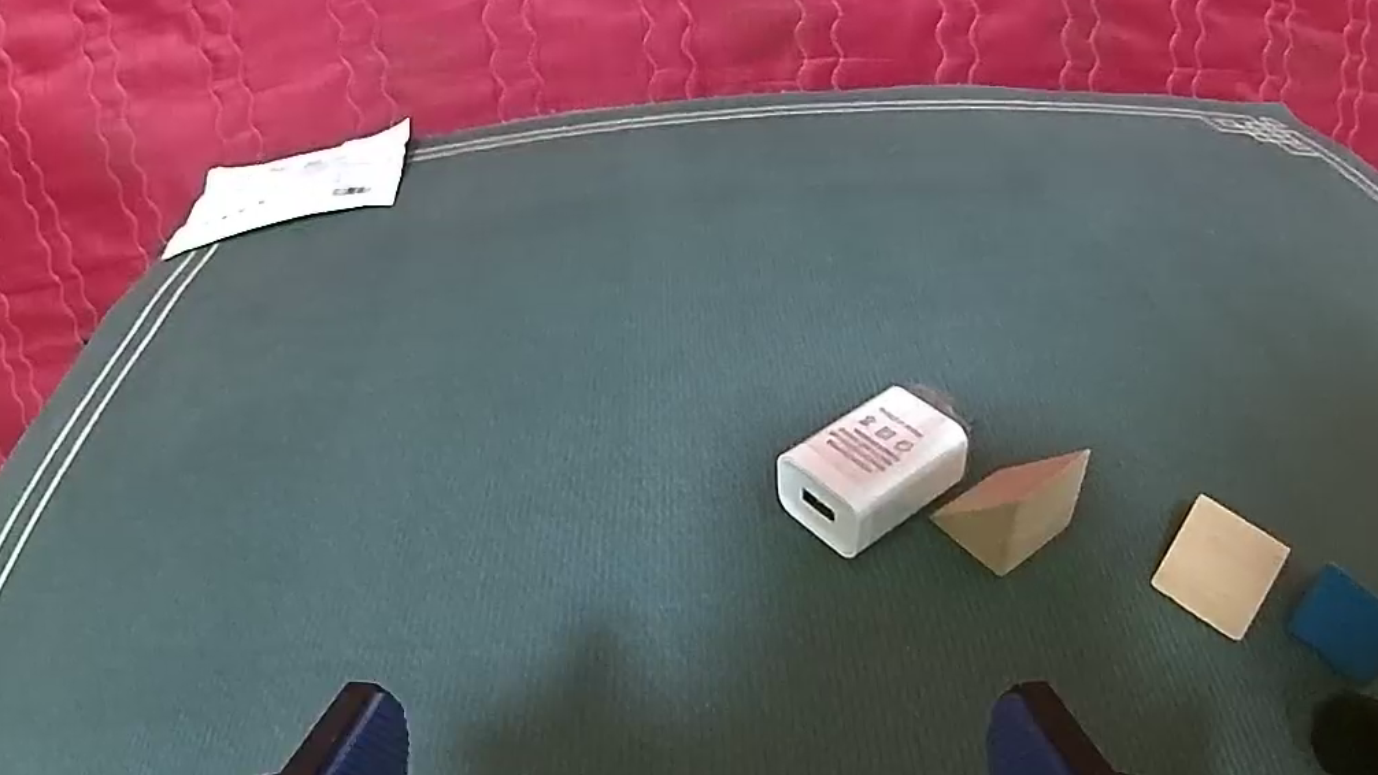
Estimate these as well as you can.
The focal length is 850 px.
Input: To approach the paper slip, should a gripper at the image's centre head left or right in the picture?
Output: left
Input: If the blue block located at (1348, 619) stays put and the wooden wedge is nudged so they touch, which way is the wooden wedge nudged, left or right, as the camera sees it?
Output: right
Input: If the white USB charger were spun around to face directly toward the blue block located at (1348, 619), which side of the picture would it be facing, left or right?
Output: right
Input: Suppose a person claims the blue block located at (1348, 619) is farther from the lens than the paper slip. Is that person wrong or right?
Output: wrong
Input: Facing the camera, which way do I nudge the white USB charger so it gets nearer the paper slip, my right or left?
Output: right
Input: Quick one: tapping the pale wooden block located at (1221, 564) to move it nearer the wooden wedge. right or left side, as seen in the image?
Output: right
